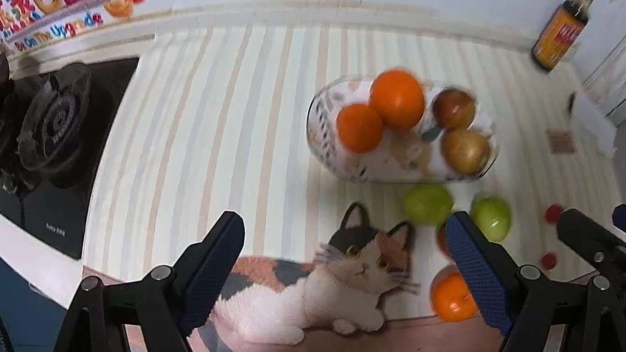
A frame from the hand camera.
width of the orange seen at <396, 93> more than 40 millimetres?
Answer:
yep
In the camera view, which way is the oval floral plate seen at <406, 157> from the reddish fruit seen at <550, 260>: left or right?
Answer:
left
In the image, to move the orange seen at <396, 93> to the oval floral plate seen at <406, 157>, is the direction down or up?
Answer:
down
Someone wants to drag the orange seen at <396, 93> to the reddish fruit seen at <550, 260>. Do they drag it right or left in the picture?
Answer:
right
In image coordinates, must the oval floral plate seen at <406, 157> move up or down to reach the reddish fruit seen at <550, 260>?
Answer:
down
